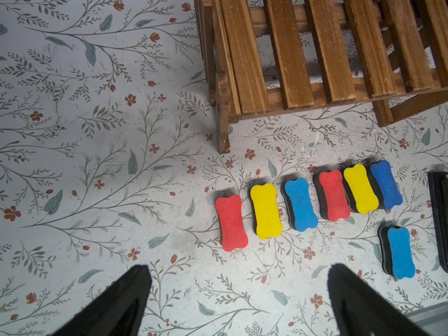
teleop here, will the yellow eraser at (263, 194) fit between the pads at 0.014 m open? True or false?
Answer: false
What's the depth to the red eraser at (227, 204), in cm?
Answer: 26.4 cm or so.
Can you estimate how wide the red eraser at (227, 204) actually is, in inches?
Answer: About 1.2 in.
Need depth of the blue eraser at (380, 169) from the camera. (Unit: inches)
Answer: Somewhere near 11.7 in.
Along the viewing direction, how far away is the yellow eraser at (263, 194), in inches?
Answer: Depth: 10.7 in.
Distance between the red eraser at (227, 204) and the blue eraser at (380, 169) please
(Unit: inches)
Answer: About 9.6 in apart.
